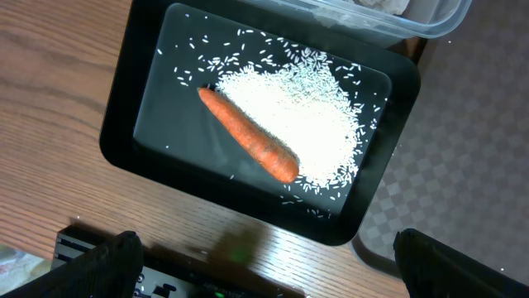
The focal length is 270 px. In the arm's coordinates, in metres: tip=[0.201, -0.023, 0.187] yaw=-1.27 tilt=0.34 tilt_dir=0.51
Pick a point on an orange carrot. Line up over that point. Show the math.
Orange carrot: at (274, 158)
Going straight down, the gripper lands at: (278, 162)
Error right in the picture ≈ -0.003 m
Error up in the picture ≈ 0.003 m
Picture right, in the arm's axes = (cos(yaw), sin(yaw)) = (cos(-1.27), sin(-1.27)) = (0.296, -0.955)
Picture up, in the arm's axes = (-sin(yaw), cos(yaw)) = (0.955, 0.296)
Move = error right × picture right + error up × picture up = -0.003 × (0.296, -0.955) + 0.003 × (0.955, 0.296) = (0.002, 0.004) m
Target = tip + move = (0.201, -0.023) + (0.002, 0.004) = (0.203, -0.019) m
Length of the move = √(0.002² + 0.004²) = 0.004 m
Lined up before the move (within 0.02 m)? 0.004 < 0.02, so yes
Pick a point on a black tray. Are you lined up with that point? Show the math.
Black tray: at (157, 146)
Going straight down, the gripper lands at: (278, 162)
Error right in the picture ≈ -0.138 m
Error up in the picture ≈ 0.010 m
Picture right, in the arm's axes = (cos(yaw), sin(yaw)) = (cos(-1.27), sin(-1.27)) = (0.296, -0.955)
Picture up, in the arm's axes = (-sin(yaw), cos(yaw)) = (0.955, 0.296)
Move = error right × picture right + error up × picture up = -0.138 × (0.296, -0.955) + 0.010 × (0.955, 0.296) = (-0.031, 0.135) m
Target = tip + move = (0.201, -0.023) + (-0.031, 0.135) = (0.170, 0.112) m
Length of the move = √((-0.031)² + 0.135²) = 0.139 m
Lined up (within 0.02 m)? 0.139 ≥ 0.02, so no
